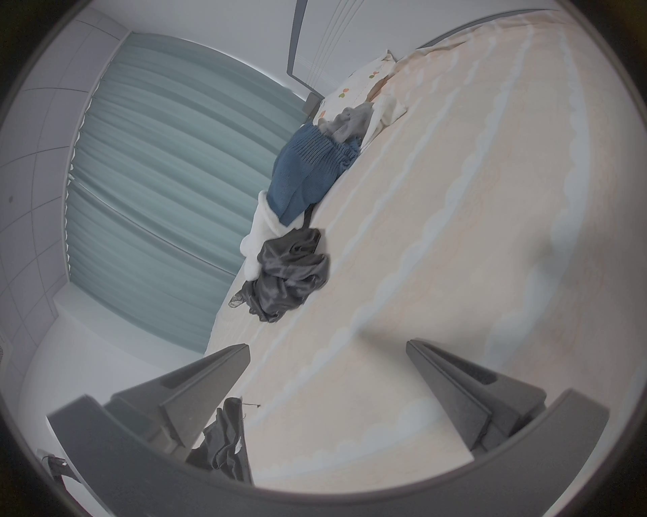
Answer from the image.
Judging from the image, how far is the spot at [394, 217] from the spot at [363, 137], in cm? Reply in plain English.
Roughly 23.3 centimeters in a straight line.
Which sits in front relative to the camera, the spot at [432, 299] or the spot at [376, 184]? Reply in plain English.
The spot at [432, 299] is nearer the lens.
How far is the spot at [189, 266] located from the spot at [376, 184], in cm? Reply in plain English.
Just about 195.3 centimeters.
